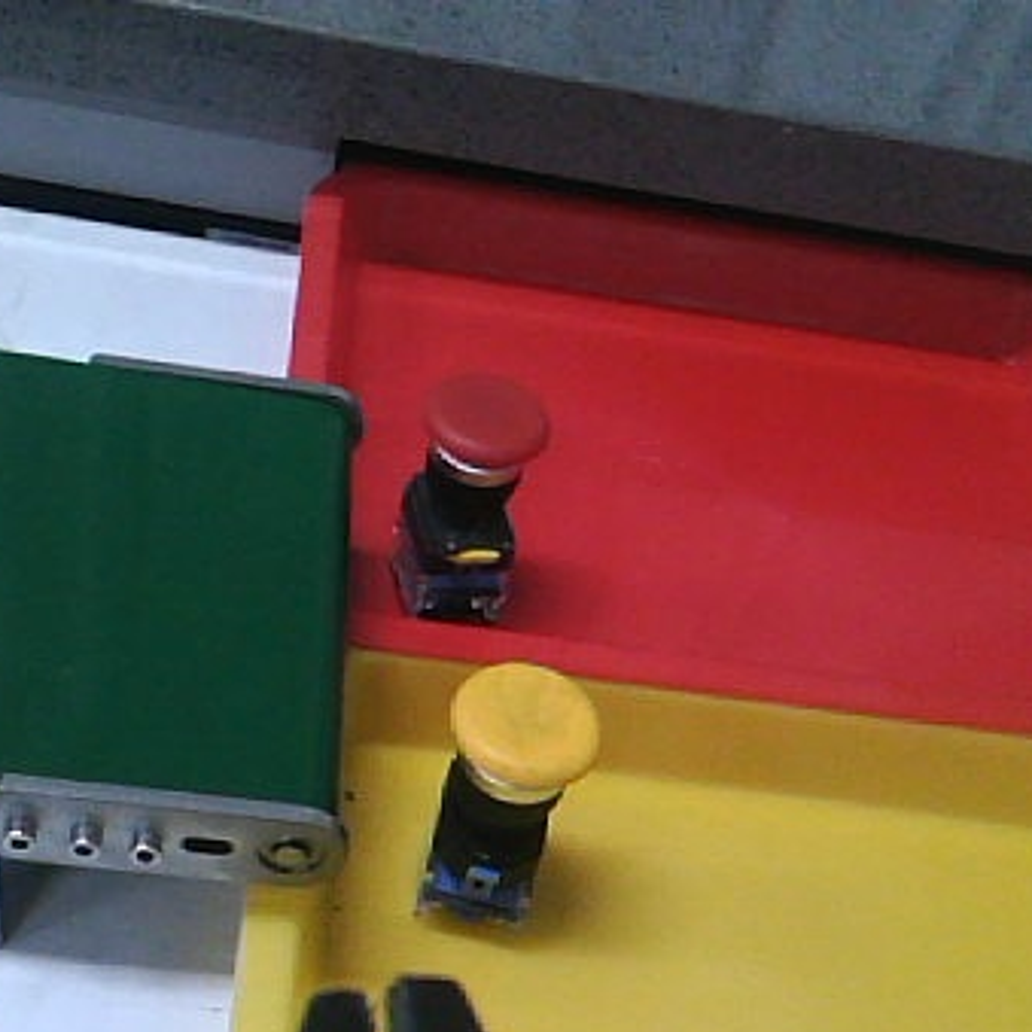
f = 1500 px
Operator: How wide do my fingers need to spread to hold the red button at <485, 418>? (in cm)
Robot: About 3.5 cm
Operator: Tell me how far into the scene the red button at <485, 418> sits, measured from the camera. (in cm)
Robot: About 43.4 cm
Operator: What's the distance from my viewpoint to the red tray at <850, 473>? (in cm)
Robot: About 56.8 cm
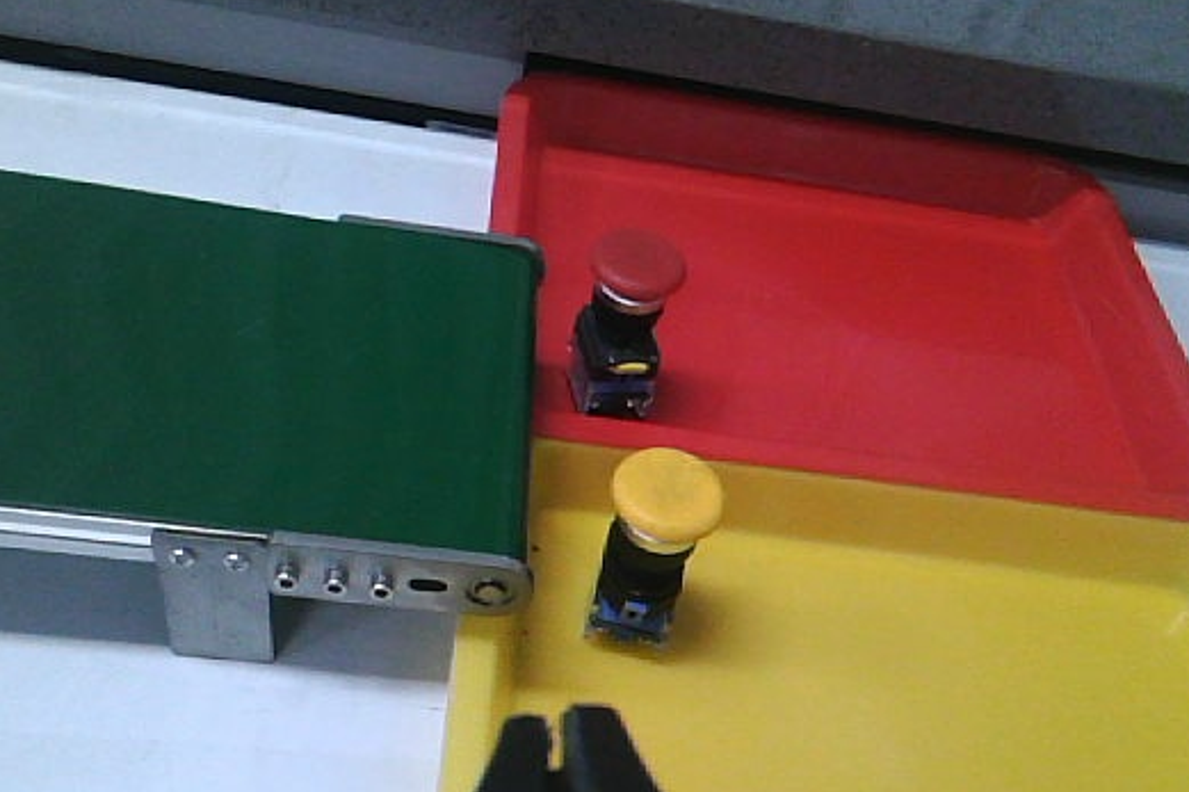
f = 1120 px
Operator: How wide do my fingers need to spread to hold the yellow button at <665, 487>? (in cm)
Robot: About 3.6 cm
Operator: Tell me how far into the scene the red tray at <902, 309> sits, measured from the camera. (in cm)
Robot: About 56.1 cm
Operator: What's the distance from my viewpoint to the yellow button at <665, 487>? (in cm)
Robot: About 36.3 cm
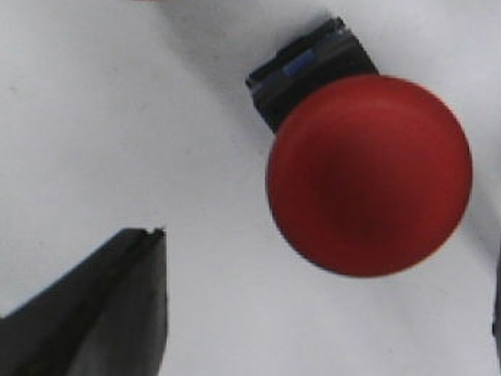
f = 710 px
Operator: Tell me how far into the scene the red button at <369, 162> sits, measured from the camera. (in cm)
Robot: About 12.6 cm
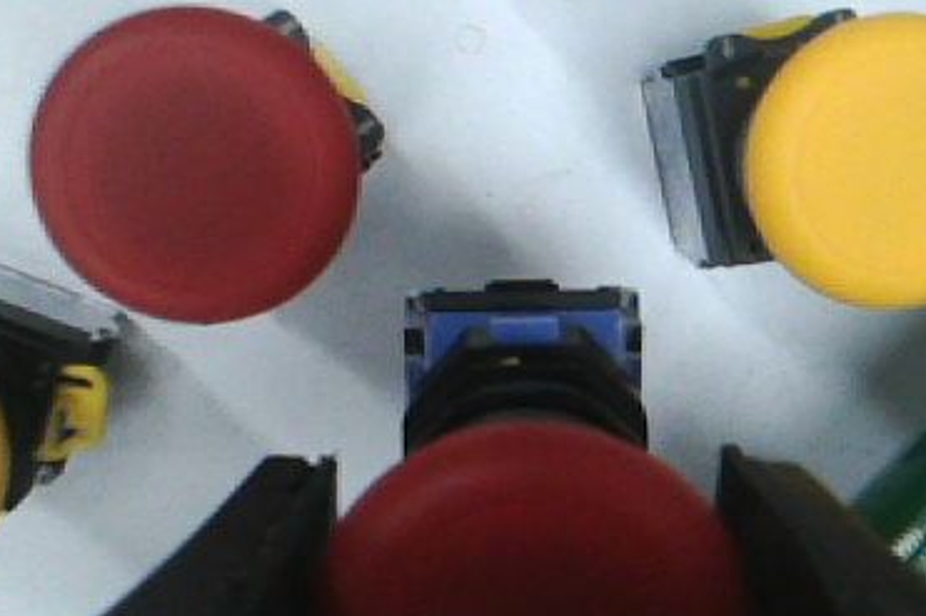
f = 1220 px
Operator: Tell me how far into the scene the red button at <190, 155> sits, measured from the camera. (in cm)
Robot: About 14.5 cm
